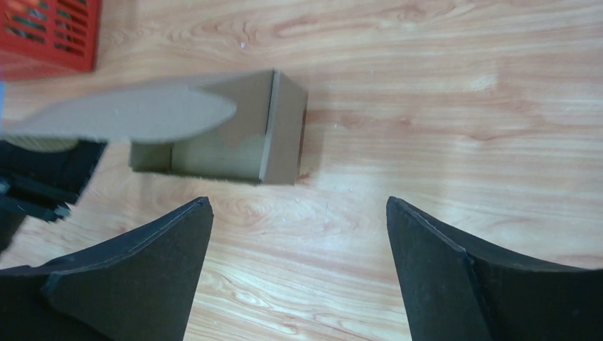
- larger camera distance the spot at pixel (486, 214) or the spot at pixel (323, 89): the spot at pixel (323, 89)
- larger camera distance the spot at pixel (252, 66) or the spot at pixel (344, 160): the spot at pixel (252, 66)
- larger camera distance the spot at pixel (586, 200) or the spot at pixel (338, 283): the spot at pixel (338, 283)
